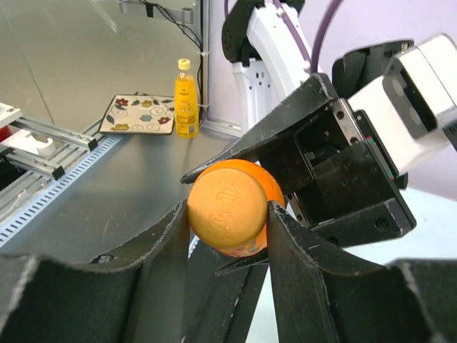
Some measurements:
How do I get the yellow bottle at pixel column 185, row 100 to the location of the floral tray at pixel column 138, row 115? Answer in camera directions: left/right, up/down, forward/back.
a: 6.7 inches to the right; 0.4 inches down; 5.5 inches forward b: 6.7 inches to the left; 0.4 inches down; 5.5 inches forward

b

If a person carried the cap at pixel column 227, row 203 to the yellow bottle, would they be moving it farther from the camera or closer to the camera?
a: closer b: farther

b

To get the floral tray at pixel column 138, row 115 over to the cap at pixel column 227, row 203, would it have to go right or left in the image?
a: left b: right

b

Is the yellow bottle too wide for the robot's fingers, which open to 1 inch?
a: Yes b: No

a

